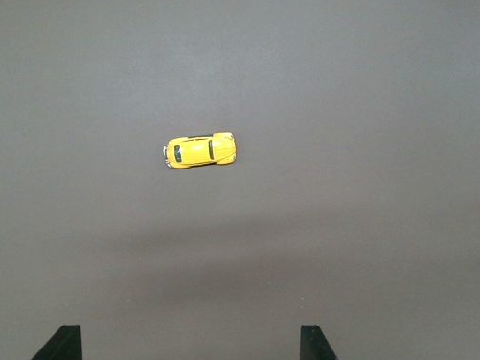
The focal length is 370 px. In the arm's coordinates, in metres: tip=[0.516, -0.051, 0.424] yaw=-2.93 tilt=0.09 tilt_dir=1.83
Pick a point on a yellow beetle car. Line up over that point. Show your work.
Yellow beetle car: at (209, 148)
Where the gripper would land: (208, 182)
Gap right in the picture ≈ 0.004 m
Gap up in the picture ≈ 0.055 m
Picture right, in the arm's axes = (cos(yaw), sin(yaw)) = (cos(-2.93), sin(-2.93)) = (-0.978, -0.210)
Picture up, in the arm's axes = (-sin(yaw), cos(yaw)) = (0.210, -0.978)
Move = gap right × picture right + gap up × picture up = 0.004 × (-0.978, -0.210) + 0.055 × (0.210, -0.978) = (0.008, -0.055) m
Target = tip + move = (0.516, -0.051) + (0.008, -0.055) = (0.524, -0.106) m
Distance to move = √(0.008² + (-0.055)²) = 0.056 m
Already lined up (within 0.02 m)? 0.056 ≥ 0.02, so no
